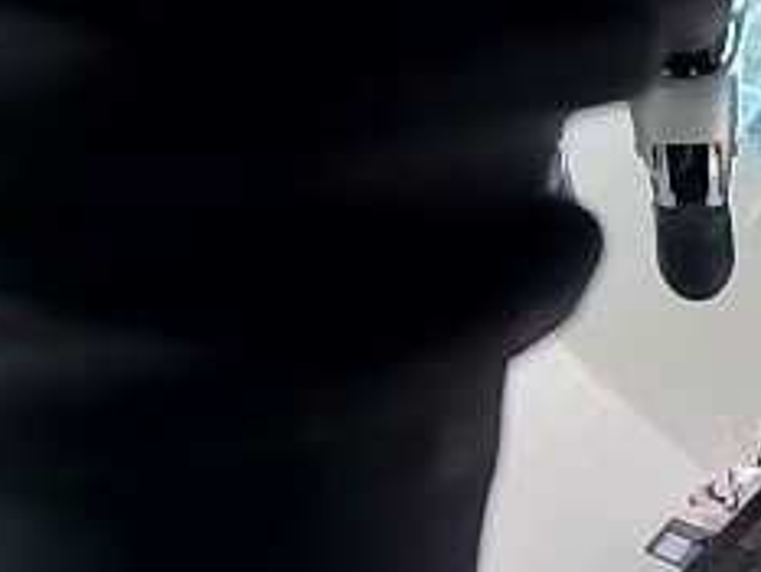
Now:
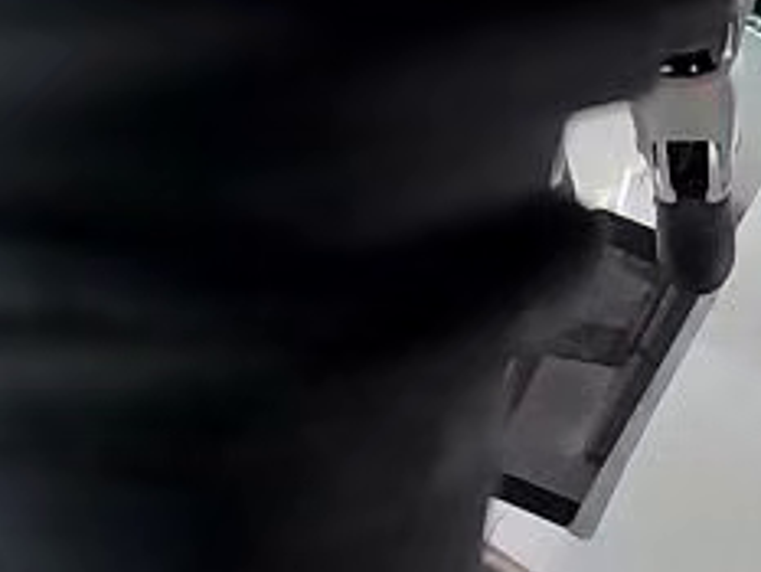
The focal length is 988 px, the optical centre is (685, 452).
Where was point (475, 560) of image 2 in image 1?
on the gripper
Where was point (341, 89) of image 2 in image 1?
on the gripper
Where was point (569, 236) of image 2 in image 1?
on the gripper
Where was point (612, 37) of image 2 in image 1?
on the gripper
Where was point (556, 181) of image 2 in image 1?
on the gripper
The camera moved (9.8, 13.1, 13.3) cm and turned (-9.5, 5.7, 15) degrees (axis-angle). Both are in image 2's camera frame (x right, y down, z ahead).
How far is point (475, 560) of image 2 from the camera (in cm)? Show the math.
In image 1: it moves with the camera, so can't triangulate
Depth ~ 7.4 cm
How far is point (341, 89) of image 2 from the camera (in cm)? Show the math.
In image 1: it moves with the camera, so can't triangulate
Depth ~ 5.1 cm
